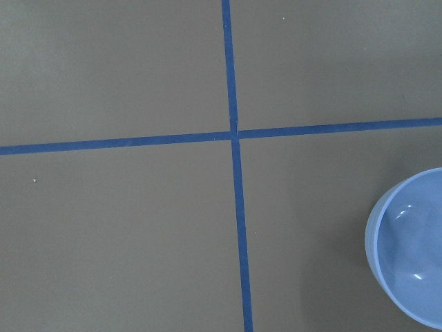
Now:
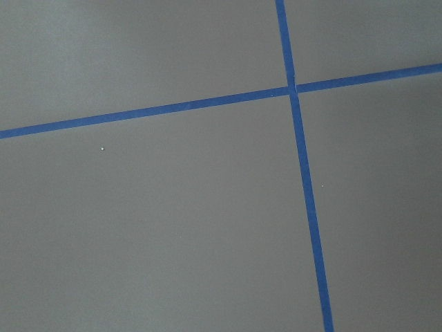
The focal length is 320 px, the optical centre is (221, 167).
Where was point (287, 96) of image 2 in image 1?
[229, 140]
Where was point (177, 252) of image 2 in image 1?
[107, 291]
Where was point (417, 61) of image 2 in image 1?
[352, 118]
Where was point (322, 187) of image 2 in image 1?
[256, 232]
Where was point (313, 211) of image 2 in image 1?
[246, 256]
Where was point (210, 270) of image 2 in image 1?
[140, 311]
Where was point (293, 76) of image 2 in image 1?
[236, 122]
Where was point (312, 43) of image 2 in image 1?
[256, 91]
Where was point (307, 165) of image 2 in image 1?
[243, 210]
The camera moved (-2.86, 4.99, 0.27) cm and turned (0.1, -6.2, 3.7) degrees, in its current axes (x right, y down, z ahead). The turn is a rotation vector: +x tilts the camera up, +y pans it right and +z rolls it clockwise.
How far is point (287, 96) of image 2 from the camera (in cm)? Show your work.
In image 1: (229, 140)
Lens distortion: small
Without the rotation = (229, 140) rotated by (-0.1, 6.2, -3.7) degrees = (262, 139)
Disparity in y = 139 - 96 = 43 px
Pixels from centre = 139 - 167 = -28 px
Depth = (focal length * move down - pixels from centre * move ahead) / disparity = (320 * 4.99 - (-28) * 0.27) / 43 = (1596.8 - (-7.56)) / 43 = 1604.36 / 43 = 37.3 cm
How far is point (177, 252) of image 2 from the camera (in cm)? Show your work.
In image 1: (107, 291)
Lens distortion: small
Without the rotation = (107, 291) rotated by (-0.1, 6.2, -3.7) degrees = (153, 294)
Disparity in y = 294 - 252 = 42 px
Pixels from centre = 294 - 167 = 127 px
Depth = (focal length * move down - pixels from centre * move ahead) / disparity = (320 * 4.99 - 127 * 0.27) / 42 = (1596.8 - 34.29) / 42 = 1562.51 / 42 = 37.2 cm
